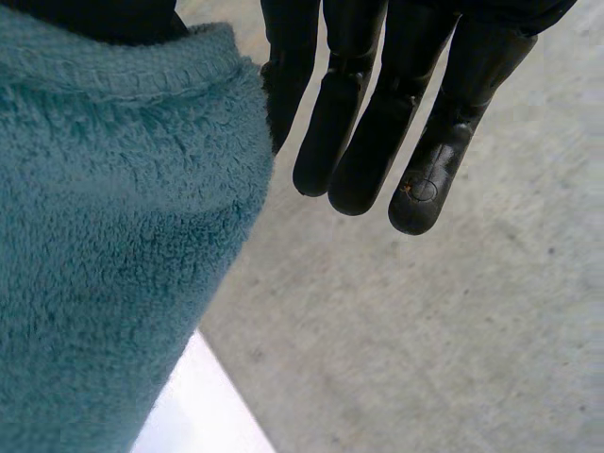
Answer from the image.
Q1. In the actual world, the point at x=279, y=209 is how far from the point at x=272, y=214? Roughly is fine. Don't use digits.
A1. Two centimetres.

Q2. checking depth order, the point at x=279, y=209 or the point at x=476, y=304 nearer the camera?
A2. The point at x=476, y=304.

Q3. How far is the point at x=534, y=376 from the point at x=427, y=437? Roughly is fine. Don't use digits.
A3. Twenty centimetres.

